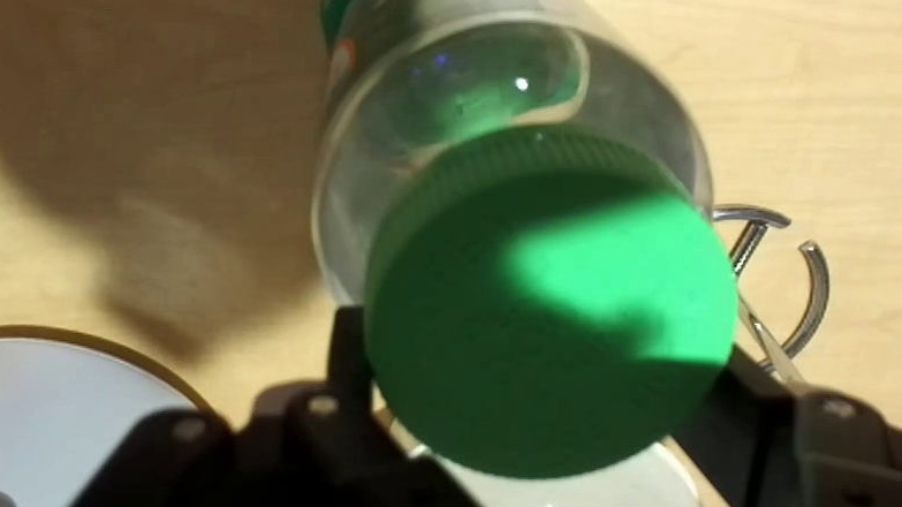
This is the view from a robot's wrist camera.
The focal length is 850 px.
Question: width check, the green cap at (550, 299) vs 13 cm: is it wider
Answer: Nope.

